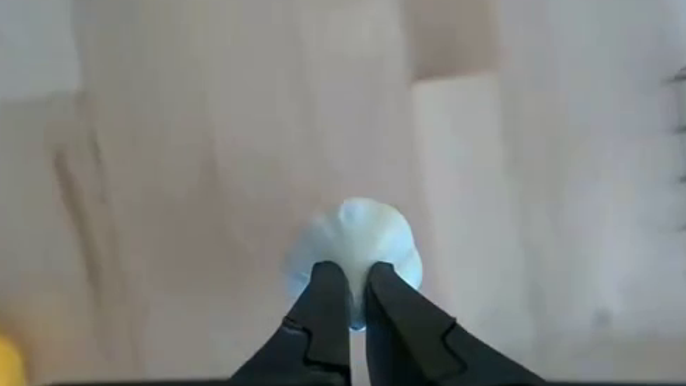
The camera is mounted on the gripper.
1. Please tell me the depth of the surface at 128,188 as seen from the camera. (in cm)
Roughly 19.4 centimeters
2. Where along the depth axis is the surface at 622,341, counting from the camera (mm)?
Roughly 235 millimeters
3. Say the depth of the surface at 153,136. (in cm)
Roughly 19.5 centimeters
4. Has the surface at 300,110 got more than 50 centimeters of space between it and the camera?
Nope
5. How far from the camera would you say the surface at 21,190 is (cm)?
Roughly 18.6 centimeters
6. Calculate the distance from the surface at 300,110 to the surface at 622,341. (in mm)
Roughly 199 millimeters
